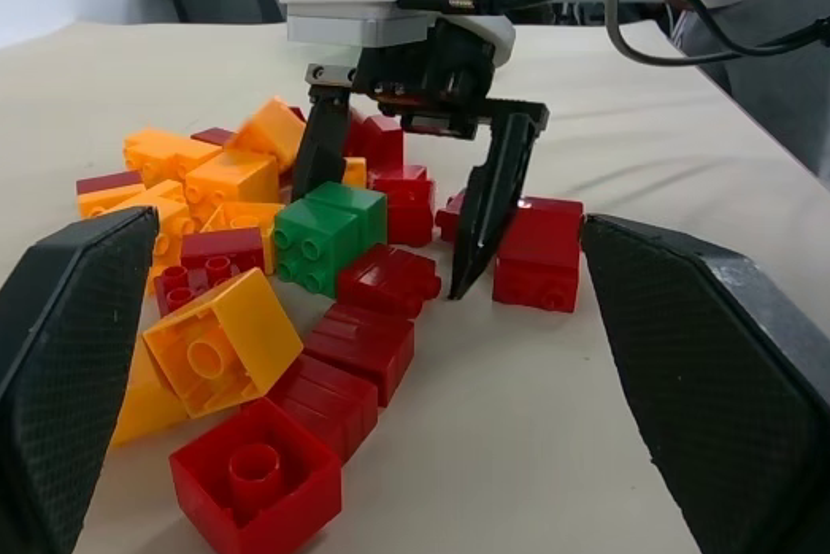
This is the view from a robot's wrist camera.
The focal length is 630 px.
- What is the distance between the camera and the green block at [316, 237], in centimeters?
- 24.8 centimeters
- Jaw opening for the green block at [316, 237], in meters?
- 0.035 meters
